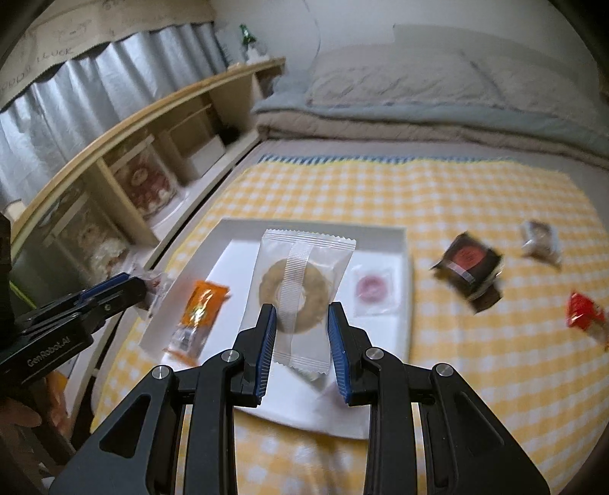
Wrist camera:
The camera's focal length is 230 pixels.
1. depth of the spot at (261, 151)
Measure in cm.
73.3
2. depth of the spot at (427, 139)
Measure in cm.
58.2
3. depth of the spot at (155, 228)
Measure in cm.
52.8
4. depth of the spot at (396, 152)
Measure in cm.
57.6
